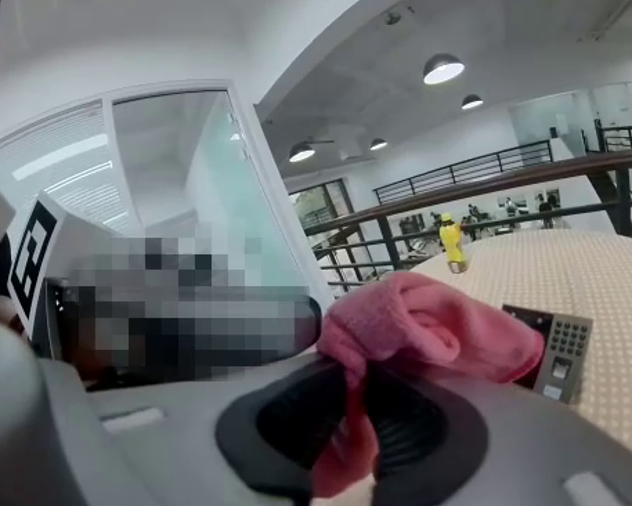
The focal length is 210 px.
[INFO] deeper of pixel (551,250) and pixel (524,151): pixel (524,151)
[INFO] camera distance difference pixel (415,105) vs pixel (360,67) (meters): 1.3
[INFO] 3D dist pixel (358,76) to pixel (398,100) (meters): 1.8
